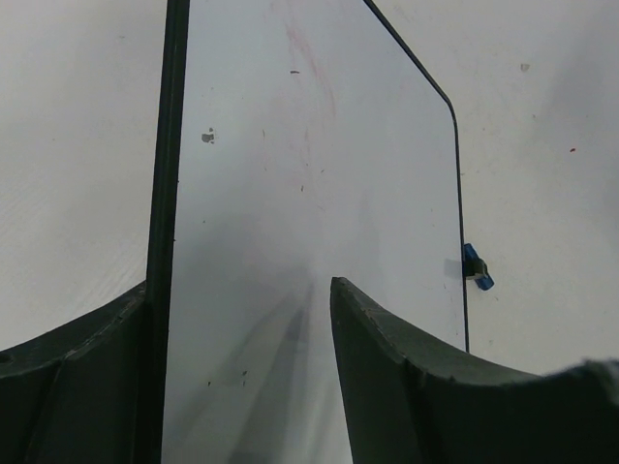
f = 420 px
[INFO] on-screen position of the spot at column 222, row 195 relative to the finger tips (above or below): above
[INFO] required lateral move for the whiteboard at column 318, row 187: right
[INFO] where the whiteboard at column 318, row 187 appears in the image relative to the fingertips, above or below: above
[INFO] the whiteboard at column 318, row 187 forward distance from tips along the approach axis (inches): 1.9
